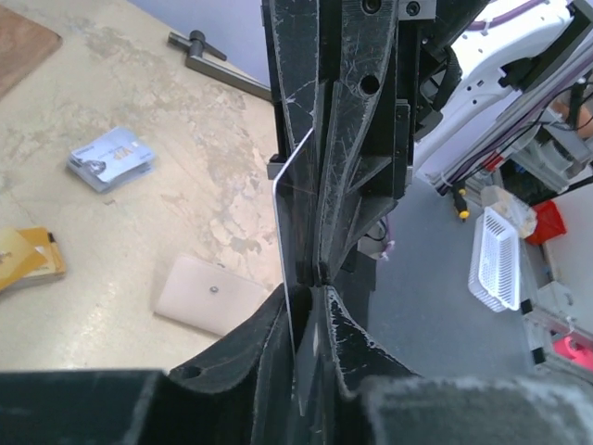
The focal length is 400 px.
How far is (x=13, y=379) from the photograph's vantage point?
35 mm

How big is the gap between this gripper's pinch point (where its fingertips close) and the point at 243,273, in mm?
413

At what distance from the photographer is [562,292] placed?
95.44 inches

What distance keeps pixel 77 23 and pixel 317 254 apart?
0.716 metres

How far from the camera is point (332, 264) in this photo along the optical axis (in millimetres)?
146

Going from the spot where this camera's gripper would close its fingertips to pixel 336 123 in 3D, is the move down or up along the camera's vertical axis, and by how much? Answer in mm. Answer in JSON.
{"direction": "up", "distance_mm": 65}

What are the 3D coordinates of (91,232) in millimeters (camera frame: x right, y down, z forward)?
(-238, 11, 482)

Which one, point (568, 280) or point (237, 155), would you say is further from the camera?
point (568, 280)

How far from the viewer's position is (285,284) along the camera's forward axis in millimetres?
124

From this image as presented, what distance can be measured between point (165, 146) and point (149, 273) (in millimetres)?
214

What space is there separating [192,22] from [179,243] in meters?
0.490

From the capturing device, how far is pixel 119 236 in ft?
1.625

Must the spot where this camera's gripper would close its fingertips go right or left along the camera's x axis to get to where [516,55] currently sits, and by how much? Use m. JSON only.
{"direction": "right", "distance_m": 0.221}

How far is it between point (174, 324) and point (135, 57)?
471 millimetres

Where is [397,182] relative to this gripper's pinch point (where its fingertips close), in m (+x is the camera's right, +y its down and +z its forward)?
(0.048, -0.046, 0.054)

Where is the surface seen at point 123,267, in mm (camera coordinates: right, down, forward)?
(-199, 52, 477)

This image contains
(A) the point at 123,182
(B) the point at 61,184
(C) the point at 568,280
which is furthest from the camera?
(C) the point at 568,280

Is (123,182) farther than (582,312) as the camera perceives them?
No

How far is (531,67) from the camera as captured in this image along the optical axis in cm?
43.1

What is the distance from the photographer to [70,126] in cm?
55.0

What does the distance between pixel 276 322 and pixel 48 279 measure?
0.414 m

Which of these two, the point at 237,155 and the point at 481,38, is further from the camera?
the point at 237,155

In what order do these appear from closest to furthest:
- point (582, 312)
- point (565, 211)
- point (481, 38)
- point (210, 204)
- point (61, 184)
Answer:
1. point (481, 38)
2. point (61, 184)
3. point (210, 204)
4. point (582, 312)
5. point (565, 211)

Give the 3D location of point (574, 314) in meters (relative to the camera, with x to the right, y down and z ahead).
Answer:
(1.797, 0.595, 2.408)

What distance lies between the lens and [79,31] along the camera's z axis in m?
0.658

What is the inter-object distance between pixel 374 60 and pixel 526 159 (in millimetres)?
1385

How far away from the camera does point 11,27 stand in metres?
0.582
